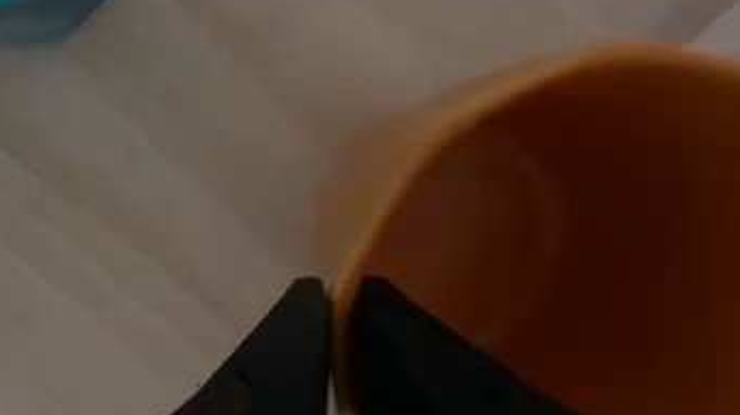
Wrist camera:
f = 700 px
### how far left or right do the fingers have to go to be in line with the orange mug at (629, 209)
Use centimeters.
7.3 to the right

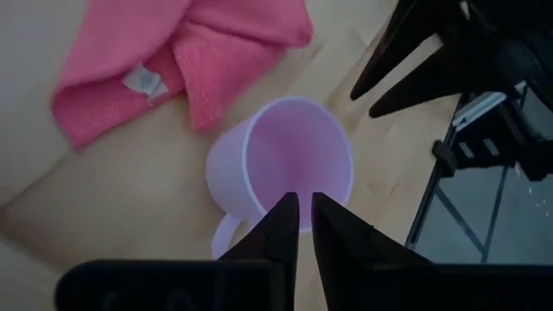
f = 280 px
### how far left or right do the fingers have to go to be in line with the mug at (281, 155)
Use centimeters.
0.8 to the left

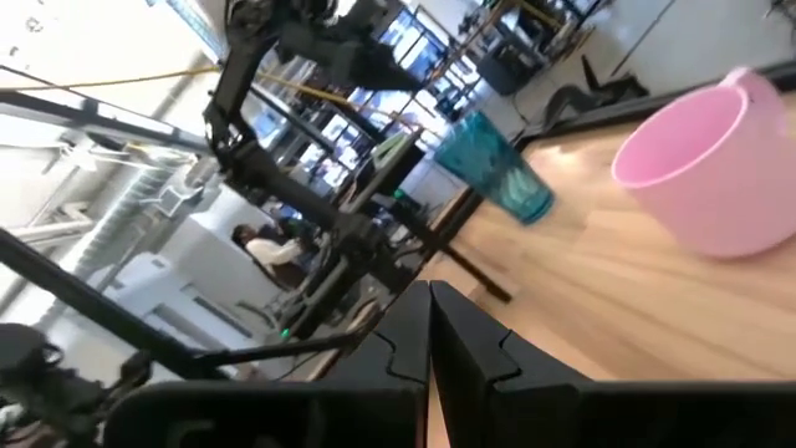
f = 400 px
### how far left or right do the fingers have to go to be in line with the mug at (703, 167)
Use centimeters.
17.0 to the right

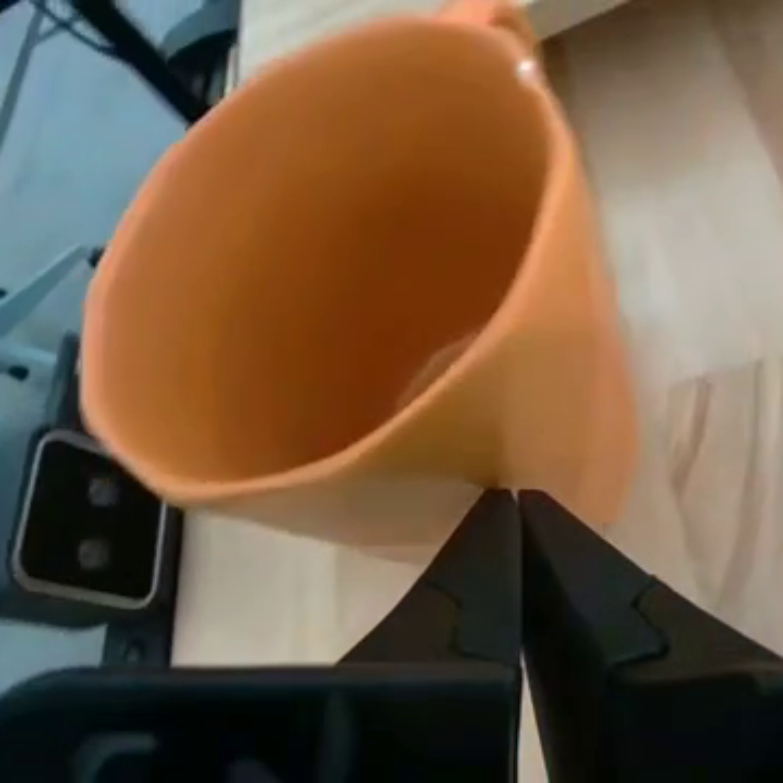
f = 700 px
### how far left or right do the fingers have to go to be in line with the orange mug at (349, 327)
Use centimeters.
3.5 to the left

